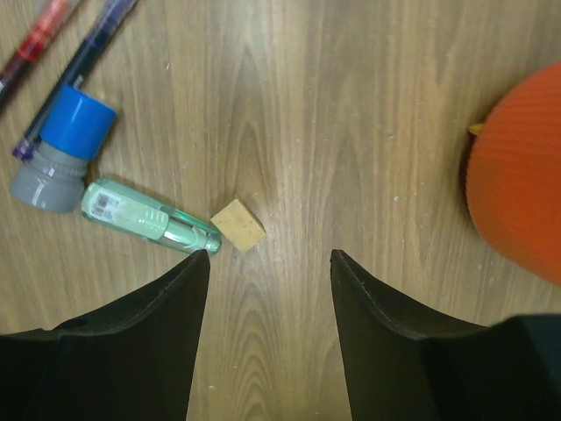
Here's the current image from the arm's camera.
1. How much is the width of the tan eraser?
Close to 0.031 meters.
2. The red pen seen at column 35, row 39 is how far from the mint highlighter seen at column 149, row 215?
About 0.108 meters.
